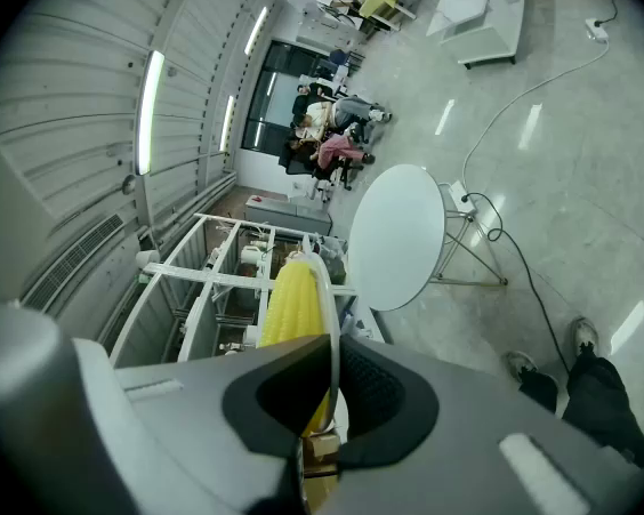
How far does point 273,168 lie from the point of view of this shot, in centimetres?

464.0 cm from the camera.

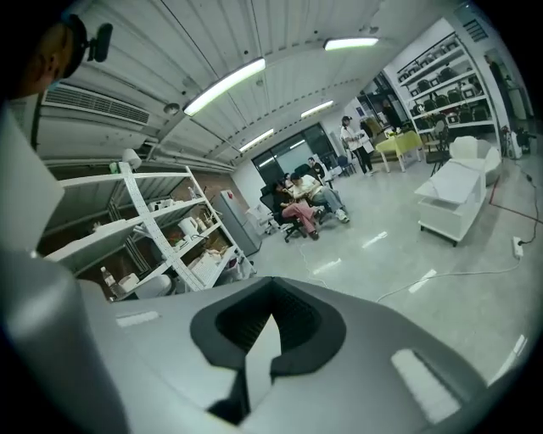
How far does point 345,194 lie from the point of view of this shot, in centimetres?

277.4 cm from the camera.

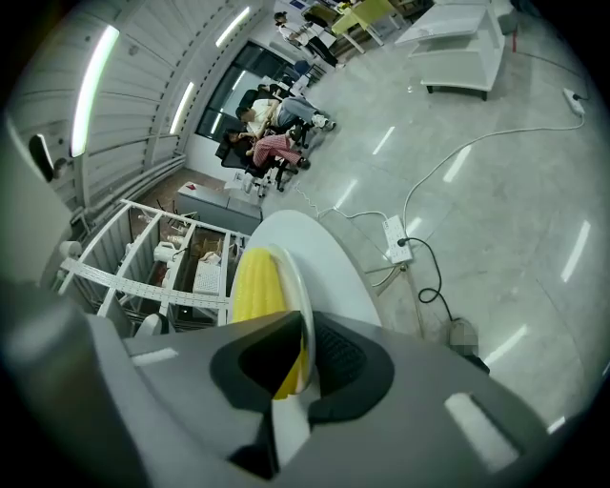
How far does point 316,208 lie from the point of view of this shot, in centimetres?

122.0 cm from the camera.

